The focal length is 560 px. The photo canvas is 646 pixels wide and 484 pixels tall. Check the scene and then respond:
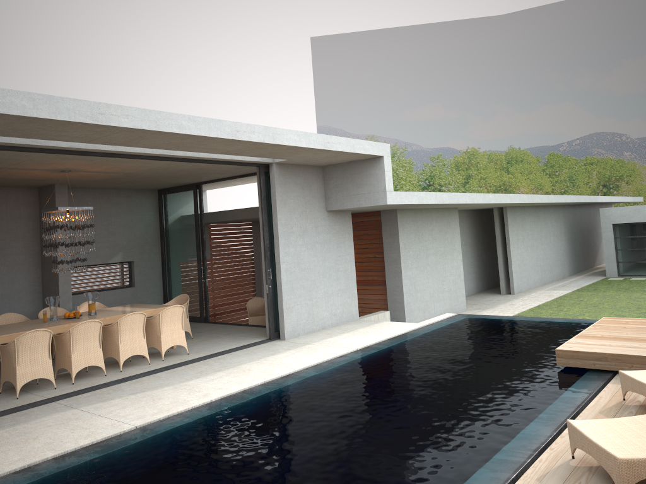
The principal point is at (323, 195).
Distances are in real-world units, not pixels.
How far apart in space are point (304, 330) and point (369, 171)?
3270mm

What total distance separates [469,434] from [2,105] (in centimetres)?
537

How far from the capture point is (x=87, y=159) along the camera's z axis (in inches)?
335

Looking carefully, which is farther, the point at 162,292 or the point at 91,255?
the point at 162,292

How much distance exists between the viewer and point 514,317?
10.9 metres

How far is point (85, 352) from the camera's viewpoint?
26.4 ft

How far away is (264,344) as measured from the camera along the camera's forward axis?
9925 mm

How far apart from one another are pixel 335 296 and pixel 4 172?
641cm

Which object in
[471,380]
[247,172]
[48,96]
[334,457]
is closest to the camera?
[334,457]

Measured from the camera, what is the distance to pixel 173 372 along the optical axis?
8250mm

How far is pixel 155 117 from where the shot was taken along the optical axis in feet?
22.0

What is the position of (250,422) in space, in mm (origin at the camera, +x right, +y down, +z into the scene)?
(-758, 2368, 5802)

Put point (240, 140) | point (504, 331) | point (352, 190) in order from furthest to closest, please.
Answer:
point (352, 190) → point (504, 331) → point (240, 140)

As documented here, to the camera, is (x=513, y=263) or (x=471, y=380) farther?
(x=513, y=263)

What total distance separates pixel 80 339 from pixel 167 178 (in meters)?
4.37

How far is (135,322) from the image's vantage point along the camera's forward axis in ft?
28.5

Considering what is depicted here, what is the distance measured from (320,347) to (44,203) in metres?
6.60

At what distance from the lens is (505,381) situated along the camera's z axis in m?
6.63

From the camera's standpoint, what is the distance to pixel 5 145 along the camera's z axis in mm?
6933

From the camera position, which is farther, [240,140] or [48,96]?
[240,140]

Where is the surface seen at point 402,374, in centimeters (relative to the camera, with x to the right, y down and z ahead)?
(104, 234, 726)

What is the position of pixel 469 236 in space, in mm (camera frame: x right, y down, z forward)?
(5206, 1454, 19872)

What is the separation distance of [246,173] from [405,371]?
5913 millimetres
